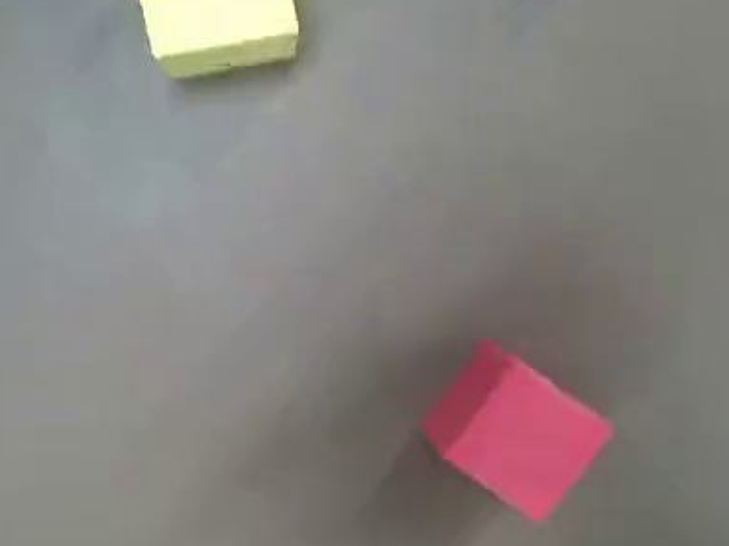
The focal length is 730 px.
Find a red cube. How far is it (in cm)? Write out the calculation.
Pixel: (516, 429)
Opposite edges: (447, 385), (579, 477)
Span in pixels = sqrt((579 - 447)^2 + (477 - 385)^2) = 161 px
Actual span ≈ 8.2 cm
Distance = focal length * actual span / span in pixels = 730 * 8.2 / 161 = 37.2 cm
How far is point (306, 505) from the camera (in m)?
0.410
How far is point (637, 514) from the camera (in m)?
0.426
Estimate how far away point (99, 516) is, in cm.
40.4
